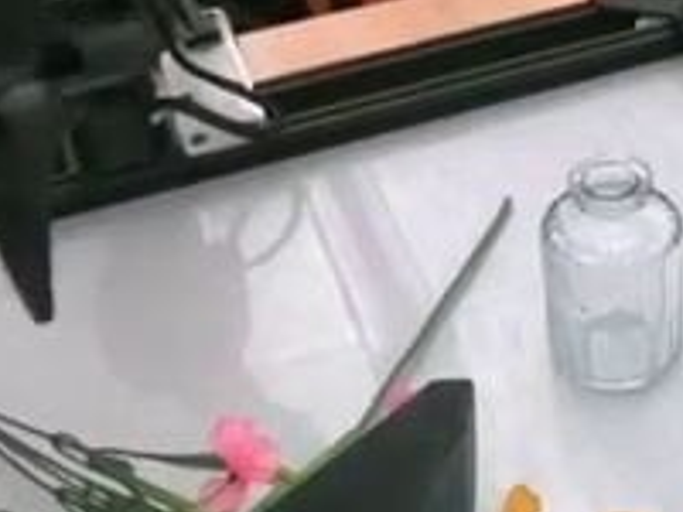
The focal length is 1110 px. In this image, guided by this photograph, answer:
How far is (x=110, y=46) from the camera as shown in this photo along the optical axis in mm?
455

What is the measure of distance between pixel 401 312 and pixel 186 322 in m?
0.107

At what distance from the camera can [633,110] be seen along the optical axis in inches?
25.66

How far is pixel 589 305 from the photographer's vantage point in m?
0.454

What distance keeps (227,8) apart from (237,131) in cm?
150.4

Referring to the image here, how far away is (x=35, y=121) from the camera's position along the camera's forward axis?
1.346ft

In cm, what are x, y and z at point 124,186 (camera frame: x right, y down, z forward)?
(-12.0, -4.1, 66.2)

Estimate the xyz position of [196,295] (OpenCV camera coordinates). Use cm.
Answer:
(-7.1, 2.0, 58.3)

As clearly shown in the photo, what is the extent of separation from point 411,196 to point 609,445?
0.215 m

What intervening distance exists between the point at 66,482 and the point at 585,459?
0.218m

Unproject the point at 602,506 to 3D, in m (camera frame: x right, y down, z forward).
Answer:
(0.104, 0.099, 0.427)

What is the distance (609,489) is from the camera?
43.2 centimetres

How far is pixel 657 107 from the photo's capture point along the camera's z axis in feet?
2.135

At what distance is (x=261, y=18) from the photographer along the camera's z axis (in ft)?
6.990

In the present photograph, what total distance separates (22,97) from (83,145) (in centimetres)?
26.1

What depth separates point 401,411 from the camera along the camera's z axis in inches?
3.77

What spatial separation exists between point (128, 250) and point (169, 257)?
0.027 meters

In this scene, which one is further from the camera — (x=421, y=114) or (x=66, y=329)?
(x=421, y=114)

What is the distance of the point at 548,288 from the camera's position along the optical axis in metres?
0.470

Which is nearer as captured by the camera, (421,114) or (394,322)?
(394,322)
